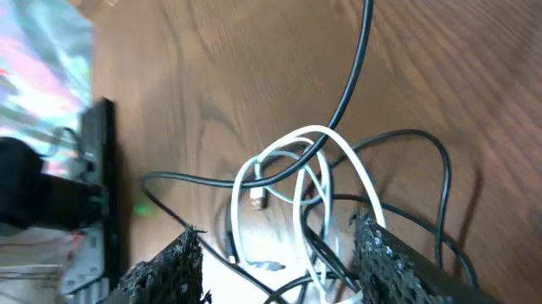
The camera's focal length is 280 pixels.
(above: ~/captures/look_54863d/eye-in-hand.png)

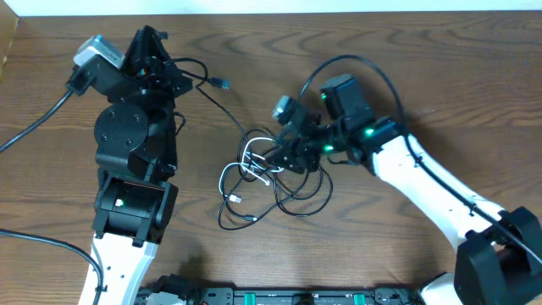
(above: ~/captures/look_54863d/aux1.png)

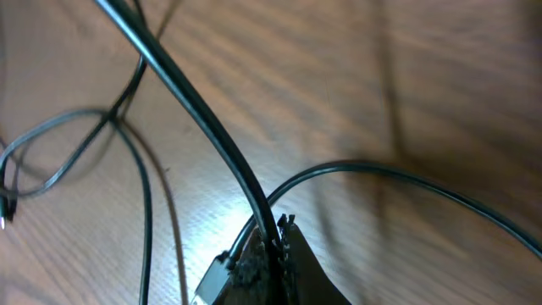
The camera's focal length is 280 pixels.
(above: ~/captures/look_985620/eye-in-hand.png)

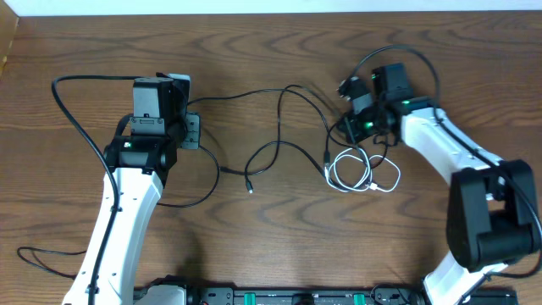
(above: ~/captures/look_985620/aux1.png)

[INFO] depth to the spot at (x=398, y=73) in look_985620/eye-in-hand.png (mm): 137
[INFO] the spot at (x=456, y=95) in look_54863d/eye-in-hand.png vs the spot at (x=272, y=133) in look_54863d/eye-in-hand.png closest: spot at (x=456, y=95) in look_54863d/eye-in-hand.png
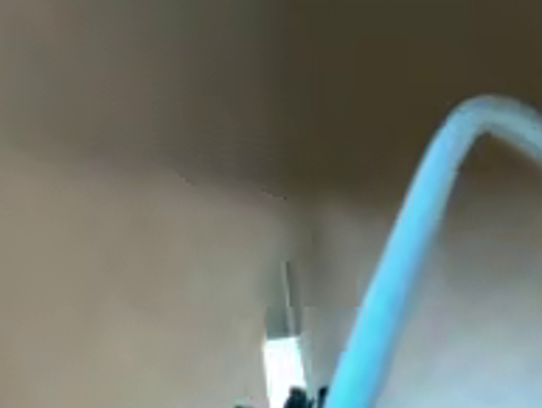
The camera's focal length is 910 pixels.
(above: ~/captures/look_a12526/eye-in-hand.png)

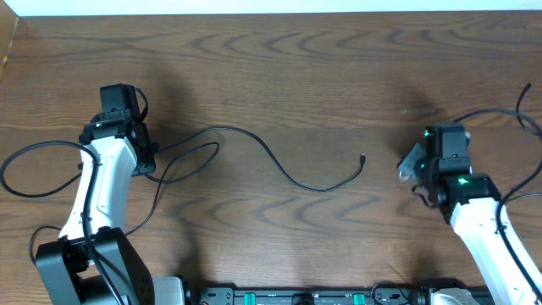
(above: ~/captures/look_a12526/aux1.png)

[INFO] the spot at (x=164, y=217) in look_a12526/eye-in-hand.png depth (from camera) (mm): 198
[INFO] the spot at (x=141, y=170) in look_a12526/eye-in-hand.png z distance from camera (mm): 200
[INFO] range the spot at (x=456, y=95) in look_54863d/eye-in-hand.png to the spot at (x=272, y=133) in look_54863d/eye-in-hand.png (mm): 183
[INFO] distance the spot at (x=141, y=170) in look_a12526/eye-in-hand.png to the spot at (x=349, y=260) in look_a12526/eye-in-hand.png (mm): 49
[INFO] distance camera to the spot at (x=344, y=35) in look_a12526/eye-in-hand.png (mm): 190
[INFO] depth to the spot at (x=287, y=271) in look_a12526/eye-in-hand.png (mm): 192
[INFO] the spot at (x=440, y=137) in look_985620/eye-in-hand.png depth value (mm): 131
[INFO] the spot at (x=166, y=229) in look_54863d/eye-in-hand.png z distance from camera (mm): 328
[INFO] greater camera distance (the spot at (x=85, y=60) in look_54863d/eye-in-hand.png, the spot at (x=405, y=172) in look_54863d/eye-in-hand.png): spot at (x=85, y=60) in look_54863d/eye-in-hand.png
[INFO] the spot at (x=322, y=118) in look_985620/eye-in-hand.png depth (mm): 149
